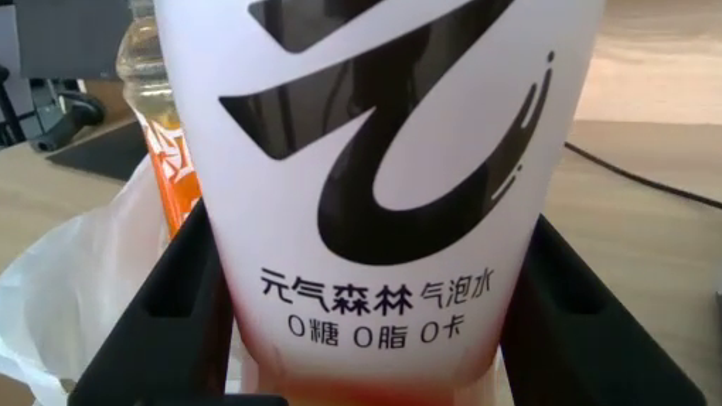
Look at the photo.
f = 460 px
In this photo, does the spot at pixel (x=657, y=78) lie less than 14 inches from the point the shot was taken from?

no

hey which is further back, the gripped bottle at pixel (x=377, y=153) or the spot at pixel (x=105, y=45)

the spot at pixel (x=105, y=45)

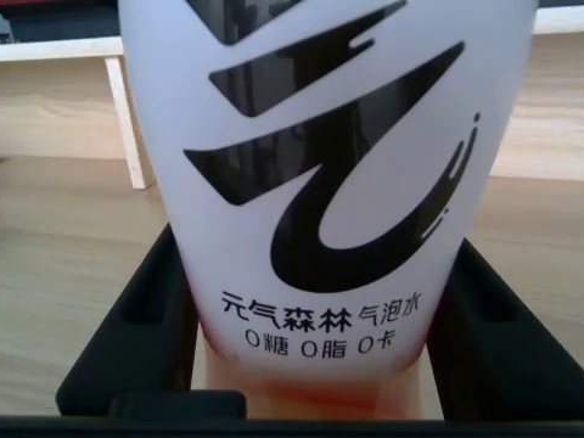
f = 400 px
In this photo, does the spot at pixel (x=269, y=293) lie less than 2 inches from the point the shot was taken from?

no

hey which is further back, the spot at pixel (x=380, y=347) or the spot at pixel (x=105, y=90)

the spot at pixel (x=105, y=90)

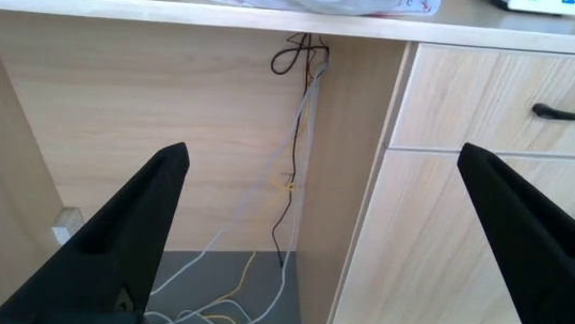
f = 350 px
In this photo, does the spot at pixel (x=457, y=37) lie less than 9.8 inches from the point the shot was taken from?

no

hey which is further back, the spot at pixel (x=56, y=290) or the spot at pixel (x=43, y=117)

the spot at pixel (x=43, y=117)

